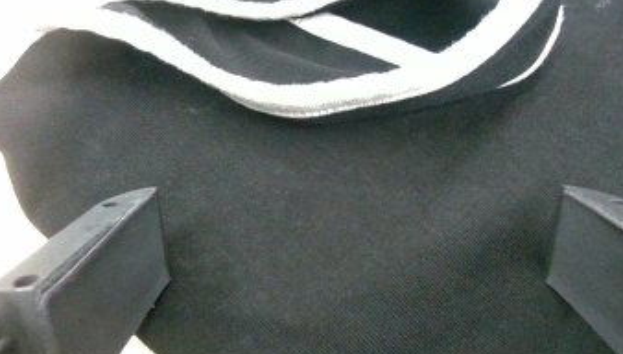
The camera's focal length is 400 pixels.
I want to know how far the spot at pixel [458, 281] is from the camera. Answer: approx. 8.4 cm
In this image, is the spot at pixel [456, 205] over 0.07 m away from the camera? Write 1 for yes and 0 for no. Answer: 1
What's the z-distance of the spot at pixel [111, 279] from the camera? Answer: approx. 7.1 cm
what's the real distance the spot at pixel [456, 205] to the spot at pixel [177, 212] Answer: approx. 6.6 cm
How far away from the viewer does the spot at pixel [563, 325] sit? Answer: approx. 8.0 cm
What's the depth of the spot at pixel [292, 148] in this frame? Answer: approx. 10.7 cm
